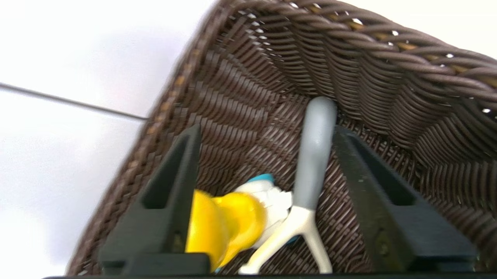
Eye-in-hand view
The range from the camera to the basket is 172 mm.
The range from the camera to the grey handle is 186 mm.
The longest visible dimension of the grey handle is 84 mm.
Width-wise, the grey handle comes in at 22 mm.
